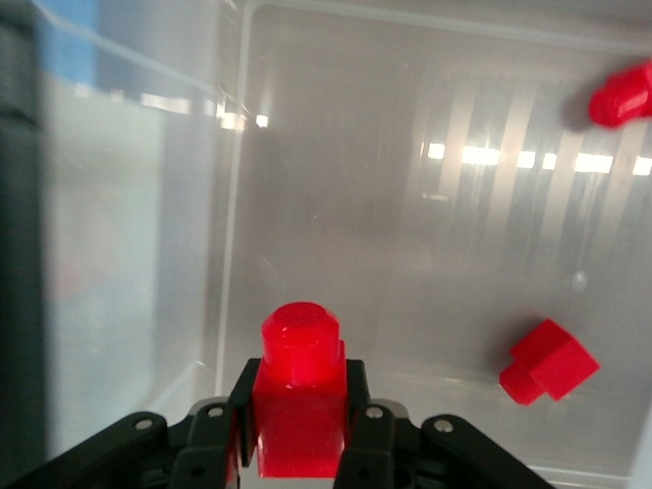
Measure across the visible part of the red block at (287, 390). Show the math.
Actual size ≈ 3.0 cm
Edge pixels: (253, 390), (346, 390)
Size in the image = 346 − 253 = 93 px
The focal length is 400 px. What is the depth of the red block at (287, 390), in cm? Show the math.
Depth = focal length × actual size / size in the image = 400 × 3.0 / 93 = 12.9 cm
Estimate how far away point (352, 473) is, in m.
0.086
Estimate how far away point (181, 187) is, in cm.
26.2
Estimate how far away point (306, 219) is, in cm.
26.5
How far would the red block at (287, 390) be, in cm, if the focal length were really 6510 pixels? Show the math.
Depth = focal length × actual size / size in the image = 6510 × 3.0 / 93 = 210.0 cm
